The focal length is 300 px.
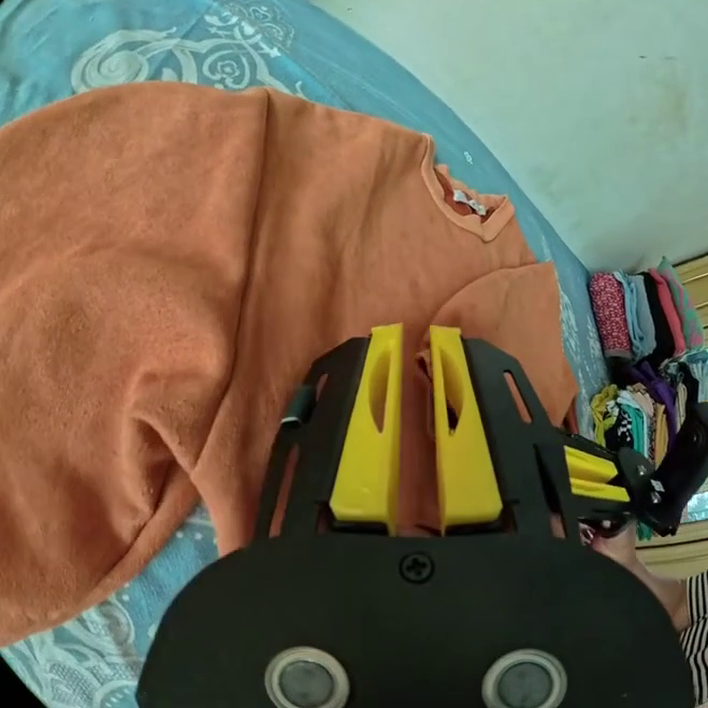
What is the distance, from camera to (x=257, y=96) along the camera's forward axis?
0.152 meters

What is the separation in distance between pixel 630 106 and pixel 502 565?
34.83 inches

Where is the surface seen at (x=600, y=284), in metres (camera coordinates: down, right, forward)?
(-0.283, 0.987, 0.931)

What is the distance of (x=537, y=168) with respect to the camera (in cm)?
59.3

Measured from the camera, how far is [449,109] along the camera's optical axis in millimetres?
441

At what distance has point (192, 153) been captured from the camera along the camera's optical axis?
0.132 meters

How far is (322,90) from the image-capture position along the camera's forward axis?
24.3cm

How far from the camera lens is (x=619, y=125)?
1.296 feet

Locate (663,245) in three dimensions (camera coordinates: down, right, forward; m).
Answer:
(-0.503, 1.402, 0.838)

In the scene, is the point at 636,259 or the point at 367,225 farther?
the point at 636,259

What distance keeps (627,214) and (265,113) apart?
3.933 feet

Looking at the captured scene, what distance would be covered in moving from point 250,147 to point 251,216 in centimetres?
4.5

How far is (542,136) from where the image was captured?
0.497 meters

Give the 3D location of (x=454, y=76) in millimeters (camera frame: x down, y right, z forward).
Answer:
(-521, 160, 396)

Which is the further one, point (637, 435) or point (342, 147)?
point (637, 435)

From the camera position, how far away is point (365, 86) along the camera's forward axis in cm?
29.0

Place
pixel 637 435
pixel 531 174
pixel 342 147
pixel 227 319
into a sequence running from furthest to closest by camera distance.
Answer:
1. pixel 531 174
2. pixel 637 435
3. pixel 342 147
4. pixel 227 319

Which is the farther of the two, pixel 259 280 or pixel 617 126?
pixel 617 126

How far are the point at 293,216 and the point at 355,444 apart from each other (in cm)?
15.1

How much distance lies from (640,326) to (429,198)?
3.748 feet

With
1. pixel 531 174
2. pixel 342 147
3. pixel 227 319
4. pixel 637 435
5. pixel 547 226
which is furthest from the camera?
pixel 547 226

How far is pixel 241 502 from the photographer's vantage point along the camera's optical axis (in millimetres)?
118

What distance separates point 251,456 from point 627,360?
1289mm
